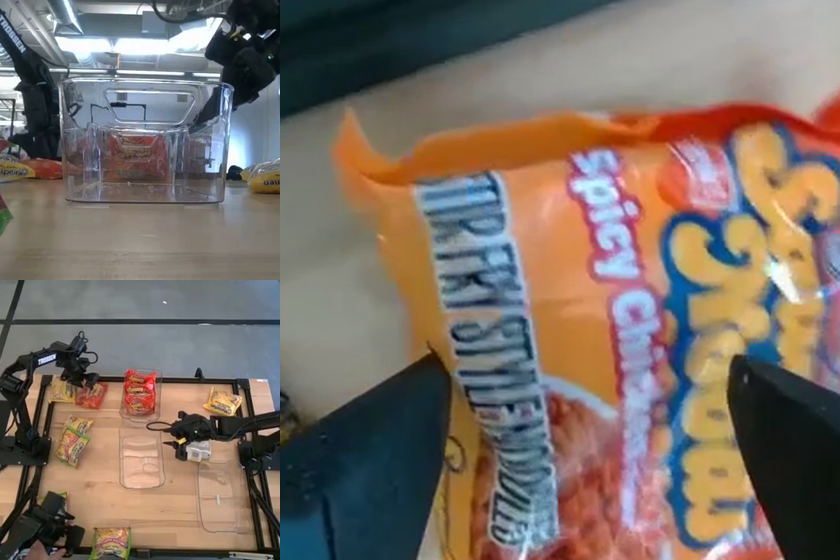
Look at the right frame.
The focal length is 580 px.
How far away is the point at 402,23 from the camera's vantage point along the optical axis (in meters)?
0.11

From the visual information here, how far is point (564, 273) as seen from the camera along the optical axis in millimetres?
98

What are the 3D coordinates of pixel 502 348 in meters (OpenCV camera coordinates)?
(-0.010, 0.012, 0.098)

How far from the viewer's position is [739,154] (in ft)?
0.37

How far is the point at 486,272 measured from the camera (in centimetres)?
9.4

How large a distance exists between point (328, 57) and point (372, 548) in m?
0.08

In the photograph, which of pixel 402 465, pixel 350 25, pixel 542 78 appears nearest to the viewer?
pixel 402 465

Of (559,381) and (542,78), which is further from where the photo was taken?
(542,78)

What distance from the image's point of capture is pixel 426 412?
8.8 cm

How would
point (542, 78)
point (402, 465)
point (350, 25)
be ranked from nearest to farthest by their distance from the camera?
point (402, 465) < point (350, 25) < point (542, 78)

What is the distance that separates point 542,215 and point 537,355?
24mm

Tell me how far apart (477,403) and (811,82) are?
117 millimetres

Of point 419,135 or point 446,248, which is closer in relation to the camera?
point 446,248

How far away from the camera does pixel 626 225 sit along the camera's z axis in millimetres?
102

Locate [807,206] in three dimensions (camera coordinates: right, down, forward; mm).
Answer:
(51, -15, 121)

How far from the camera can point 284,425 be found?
124 millimetres

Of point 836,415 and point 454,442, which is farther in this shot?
point 454,442

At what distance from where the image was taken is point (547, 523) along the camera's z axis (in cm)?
10.6

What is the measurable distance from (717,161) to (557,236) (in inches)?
1.41

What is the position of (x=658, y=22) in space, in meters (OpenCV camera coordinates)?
(0.022, -0.058, 0.130)

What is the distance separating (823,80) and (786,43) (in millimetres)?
16

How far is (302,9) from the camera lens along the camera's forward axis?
0.10m

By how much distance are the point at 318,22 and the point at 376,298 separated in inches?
2.29
